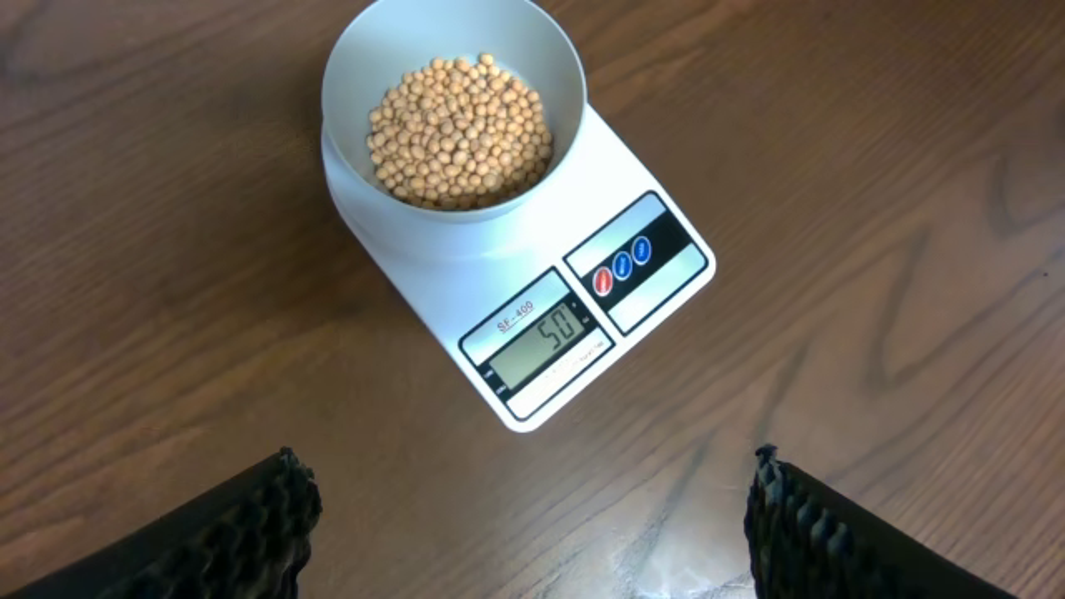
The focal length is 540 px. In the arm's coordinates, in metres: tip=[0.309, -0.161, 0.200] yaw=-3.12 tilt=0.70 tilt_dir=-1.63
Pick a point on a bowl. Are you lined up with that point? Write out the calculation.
Bowl: at (405, 32)
Going straight down, the gripper lands at: (510, 450)
Error right in the image ≈ -0.058 m
Error up in the image ≈ 0.202 m
Image right, in the arm's axes = (cos(yaw), sin(yaw)) = (cos(-3.12), sin(-3.12)) = (-1.000, -0.022)
Image up, in the arm's axes = (-sin(yaw), cos(yaw)) = (0.022, -1.000)
Move = error right × image right + error up × image up = -0.058 × (-1.000, -0.022) + 0.202 × (0.022, -1.000) = (0.062, -0.201) m
Target = tip + move = (0.309, -0.161) + (0.062, -0.201) = (0.371, -0.362) m
Distance to move = √(0.062² + (-0.201)²) = 0.210 m
Lined up (within 0.02 m)? 0.210 ≥ 0.02, so no
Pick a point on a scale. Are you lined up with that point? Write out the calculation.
Scale: at (541, 280)
Going straight down, the gripper lands at: (510, 450)
Error right in the image ≈ 0.015 m
Error up in the image ≈ 0.090 m
Image right, in the arm's axes = (cos(yaw), sin(yaw)) = (cos(-3.12), sin(-3.12)) = (-1.000, -0.022)
Image up, in the arm's axes = (-sin(yaw), cos(yaw)) = (0.022, -1.000)
Move = error right × image right + error up × image up = 0.015 × (-1.000, -0.022) + 0.090 × (0.022, -1.000) = (-0.013, -0.090) m
Target = tip + move = (0.309, -0.161) + (-0.013, -0.090) = (0.296, -0.251) m
Distance to move = √((-0.013)² + (-0.090)²) = 0.091 m
Lined up (within 0.02 m)? 0.091 ≥ 0.02, so no
